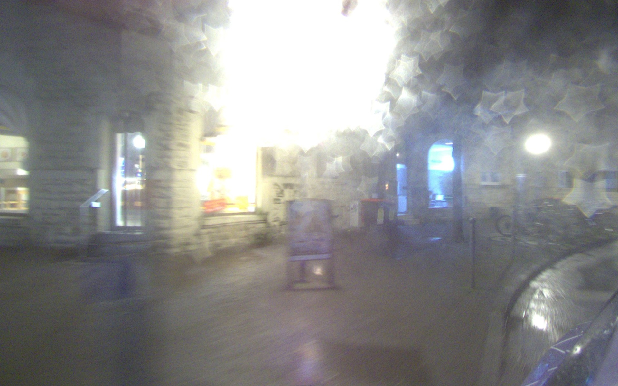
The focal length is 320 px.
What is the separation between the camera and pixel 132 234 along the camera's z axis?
249 inches

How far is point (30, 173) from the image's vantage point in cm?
681

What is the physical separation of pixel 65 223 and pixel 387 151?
10273 millimetres

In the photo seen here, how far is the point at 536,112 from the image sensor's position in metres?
18.6

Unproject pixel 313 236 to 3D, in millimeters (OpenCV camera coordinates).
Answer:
(225, 1256, 8759)

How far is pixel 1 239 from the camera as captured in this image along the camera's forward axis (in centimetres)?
685

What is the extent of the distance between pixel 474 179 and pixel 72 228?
16269 millimetres

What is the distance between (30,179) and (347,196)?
8188 millimetres

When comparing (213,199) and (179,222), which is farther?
(213,199)

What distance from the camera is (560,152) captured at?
1862 cm

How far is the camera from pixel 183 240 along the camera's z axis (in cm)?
630

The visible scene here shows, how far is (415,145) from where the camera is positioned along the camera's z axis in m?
13.5

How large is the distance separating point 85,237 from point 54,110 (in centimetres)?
265

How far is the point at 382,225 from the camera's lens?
10.0 m

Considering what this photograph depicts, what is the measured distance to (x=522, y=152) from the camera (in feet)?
58.1

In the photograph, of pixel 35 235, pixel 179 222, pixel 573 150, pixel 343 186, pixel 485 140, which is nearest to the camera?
pixel 179 222

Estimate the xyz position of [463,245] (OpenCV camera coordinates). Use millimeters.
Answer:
(3917, 1343, 7891)

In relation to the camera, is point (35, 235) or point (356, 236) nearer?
point (35, 235)

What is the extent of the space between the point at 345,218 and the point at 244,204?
3.92m

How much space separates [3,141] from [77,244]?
14.5 feet

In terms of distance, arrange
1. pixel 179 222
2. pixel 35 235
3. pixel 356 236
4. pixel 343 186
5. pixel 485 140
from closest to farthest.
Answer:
pixel 179 222 → pixel 35 235 → pixel 356 236 → pixel 343 186 → pixel 485 140

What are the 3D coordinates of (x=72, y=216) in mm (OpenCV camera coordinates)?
(-4785, 545, 6573)

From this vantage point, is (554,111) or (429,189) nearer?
(429,189)
